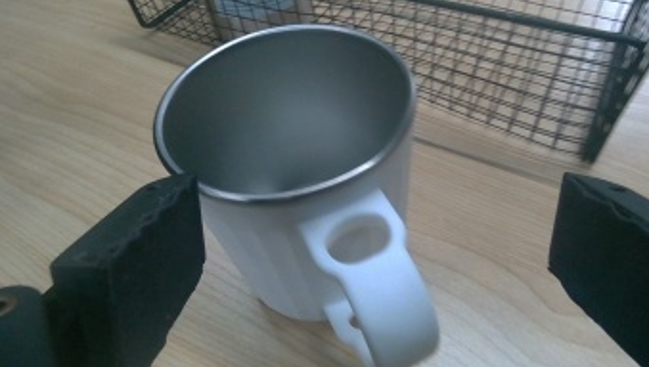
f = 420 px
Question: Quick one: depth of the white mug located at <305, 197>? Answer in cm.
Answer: 11.9 centimeters

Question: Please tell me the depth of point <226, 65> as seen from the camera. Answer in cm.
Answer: 16.4 centimeters

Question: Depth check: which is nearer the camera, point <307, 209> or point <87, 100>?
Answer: point <307, 209>

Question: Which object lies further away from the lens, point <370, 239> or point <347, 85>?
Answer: point <347, 85>

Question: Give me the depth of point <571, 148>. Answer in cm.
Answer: 23.3 centimeters

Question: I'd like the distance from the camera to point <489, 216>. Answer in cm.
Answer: 21.4 centimeters

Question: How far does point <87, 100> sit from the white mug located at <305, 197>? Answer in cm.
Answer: 28.2 centimeters

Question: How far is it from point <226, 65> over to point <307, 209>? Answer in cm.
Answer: 7.6 centimeters

